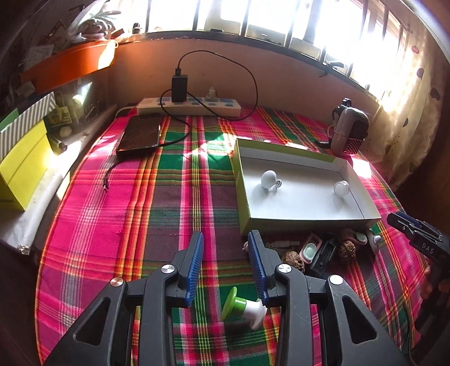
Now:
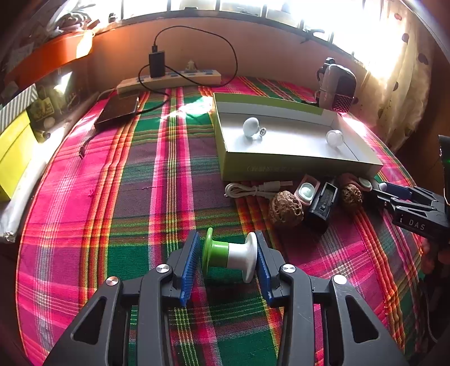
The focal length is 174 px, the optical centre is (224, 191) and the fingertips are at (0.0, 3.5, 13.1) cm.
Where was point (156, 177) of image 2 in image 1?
[182, 225]
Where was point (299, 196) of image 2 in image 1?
[303, 256]
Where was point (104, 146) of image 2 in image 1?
[128, 180]
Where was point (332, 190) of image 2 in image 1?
[331, 247]
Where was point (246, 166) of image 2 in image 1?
[263, 226]
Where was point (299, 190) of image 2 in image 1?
[303, 250]
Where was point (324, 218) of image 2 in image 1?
[320, 274]
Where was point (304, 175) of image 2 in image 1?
[310, 234]
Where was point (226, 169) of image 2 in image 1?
[247, 228]
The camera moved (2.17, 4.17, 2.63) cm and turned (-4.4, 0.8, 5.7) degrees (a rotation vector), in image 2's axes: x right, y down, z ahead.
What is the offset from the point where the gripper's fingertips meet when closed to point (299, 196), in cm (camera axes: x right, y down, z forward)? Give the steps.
In image 1: (303, 256)
Lens distortion: too large to triangulate
Depth by eye ≈ 13.5 cm
Right of the camera ≈ 6.2 cm
Down from the camera ≈ 0.4 cm
Offset = (right, down, depth) − fingertips = (6.2, 0.4, 13.5) − (0.0, 3.5, 13.1) = (6.2, -3.1, 0.4) cm
If I closed now, would that point be between the fingertips? no
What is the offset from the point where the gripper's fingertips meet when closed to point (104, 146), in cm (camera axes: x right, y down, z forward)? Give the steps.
In image 1: (128, 180)
Lens distortion: too large to triangulate
Depth by eye ≈ 18.7 cm
Right of the camera ≈ -16.2 cm
Down from the camera ≈ -6.0 cm
Offset = (right, down, depth) − fingertips = (-16.2, -6.0, 18.7) − (0.0, 3.5, 13.1) = (-16.2, -9.5, 5.6) cm
If I closed now, would that point be between the fingertips? no
